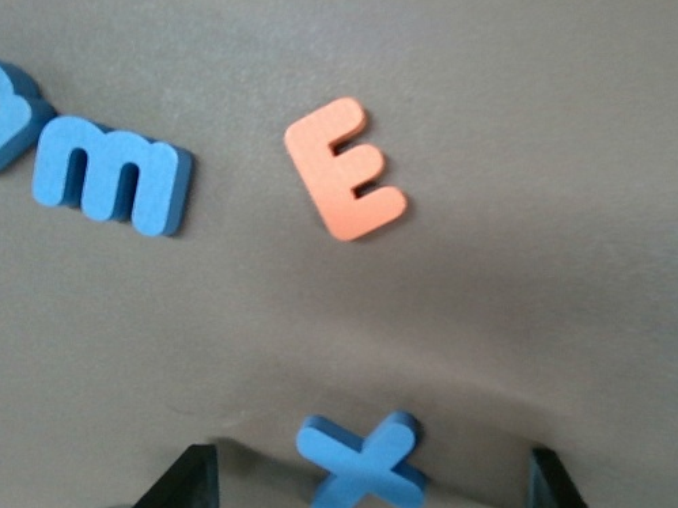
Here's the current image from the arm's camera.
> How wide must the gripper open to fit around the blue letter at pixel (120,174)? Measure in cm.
Approximately 2.4cm.
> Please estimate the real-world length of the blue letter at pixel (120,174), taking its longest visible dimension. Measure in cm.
Approximately 3.8cm.
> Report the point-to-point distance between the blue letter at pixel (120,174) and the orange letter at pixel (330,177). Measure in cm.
Approximately 5.4cm.
